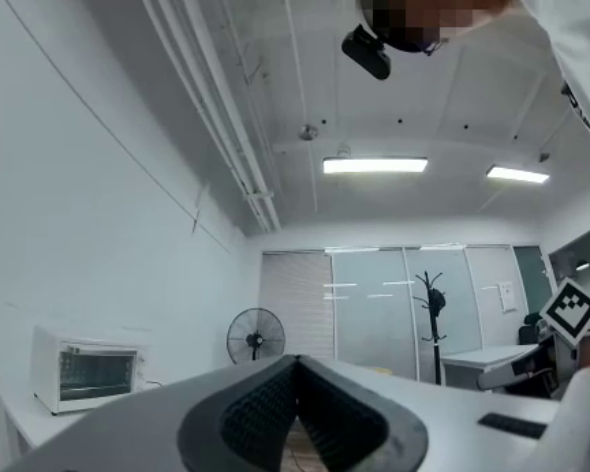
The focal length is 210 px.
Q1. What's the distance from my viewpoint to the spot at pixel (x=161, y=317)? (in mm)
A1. 1335 mm

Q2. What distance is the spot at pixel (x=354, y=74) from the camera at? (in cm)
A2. 209.0 cm

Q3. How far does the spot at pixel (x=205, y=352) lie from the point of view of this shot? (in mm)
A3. 1810 mm

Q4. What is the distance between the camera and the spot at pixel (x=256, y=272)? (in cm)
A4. 300.4 cm

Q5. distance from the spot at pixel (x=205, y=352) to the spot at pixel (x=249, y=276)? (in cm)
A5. 133.1 cm

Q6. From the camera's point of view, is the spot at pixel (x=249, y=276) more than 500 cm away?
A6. no

